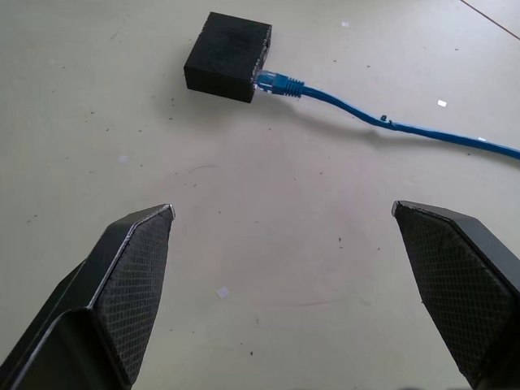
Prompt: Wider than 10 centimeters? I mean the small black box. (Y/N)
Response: N

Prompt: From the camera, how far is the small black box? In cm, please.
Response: 20.7 centimeters

